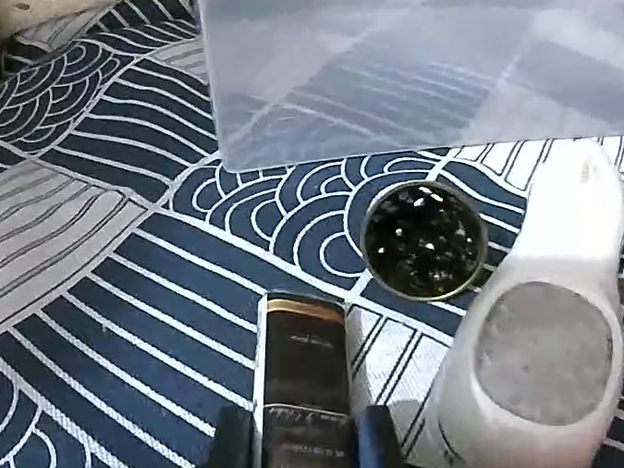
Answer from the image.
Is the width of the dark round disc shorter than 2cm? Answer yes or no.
No.

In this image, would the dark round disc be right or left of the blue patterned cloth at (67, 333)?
Right.

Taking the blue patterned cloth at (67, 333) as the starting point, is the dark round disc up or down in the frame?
Up.

